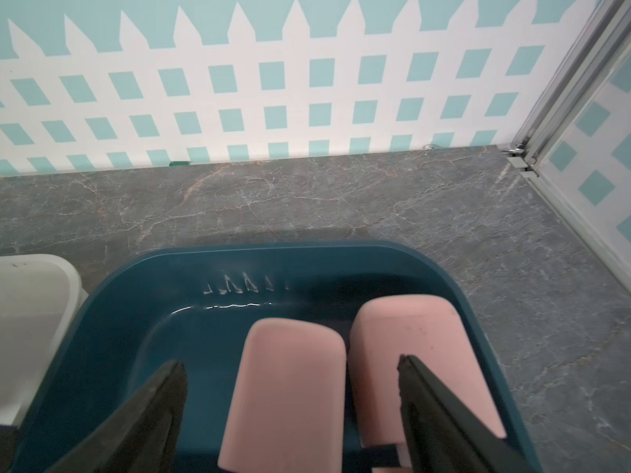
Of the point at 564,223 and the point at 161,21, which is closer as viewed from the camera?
the point at 161,21

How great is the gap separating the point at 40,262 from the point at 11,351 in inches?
3.51

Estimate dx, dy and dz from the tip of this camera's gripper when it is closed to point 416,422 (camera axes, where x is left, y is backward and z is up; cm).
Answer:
(-4.1, 0.6, -0.8)

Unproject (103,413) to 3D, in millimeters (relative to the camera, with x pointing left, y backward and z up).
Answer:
(139, -162, -108)

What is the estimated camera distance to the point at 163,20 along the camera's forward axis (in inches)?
10.58

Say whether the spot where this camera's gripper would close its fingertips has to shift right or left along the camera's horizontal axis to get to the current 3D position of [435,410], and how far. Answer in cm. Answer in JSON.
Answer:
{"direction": "right", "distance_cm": 4.4}

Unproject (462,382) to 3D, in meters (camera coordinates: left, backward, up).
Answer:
(-0.067, -0.131, -0.062)

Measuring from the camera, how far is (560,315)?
0.24 metres

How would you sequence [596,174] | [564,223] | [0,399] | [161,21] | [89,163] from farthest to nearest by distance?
[89,163], [596,174], [564,223], [161,21], [0,399]

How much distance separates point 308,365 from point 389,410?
4.0 cm

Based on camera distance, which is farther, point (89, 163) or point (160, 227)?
point (89, 163)

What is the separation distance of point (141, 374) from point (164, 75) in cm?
31.3

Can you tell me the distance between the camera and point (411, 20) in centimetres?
30.2

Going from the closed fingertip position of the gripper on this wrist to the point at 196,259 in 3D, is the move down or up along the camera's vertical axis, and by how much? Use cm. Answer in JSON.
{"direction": "up", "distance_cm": 3.2}

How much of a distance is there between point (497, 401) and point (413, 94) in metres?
0.34

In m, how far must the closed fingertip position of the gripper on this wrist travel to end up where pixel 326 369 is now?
0.04

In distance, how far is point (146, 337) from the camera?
0.20m

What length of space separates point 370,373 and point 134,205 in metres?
0.32

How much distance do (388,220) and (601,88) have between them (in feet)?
0.92

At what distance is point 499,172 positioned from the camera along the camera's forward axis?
355 millimetres

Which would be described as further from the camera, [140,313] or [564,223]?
[564,223]

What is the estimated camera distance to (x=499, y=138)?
420mm

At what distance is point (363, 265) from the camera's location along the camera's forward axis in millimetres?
213

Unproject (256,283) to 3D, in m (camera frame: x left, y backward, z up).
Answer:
(0.051, -0.220, -0.037)

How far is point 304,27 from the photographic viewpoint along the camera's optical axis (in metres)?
0.29

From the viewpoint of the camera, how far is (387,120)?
0.39m

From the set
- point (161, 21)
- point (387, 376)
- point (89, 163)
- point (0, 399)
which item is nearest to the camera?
point (387, 376)
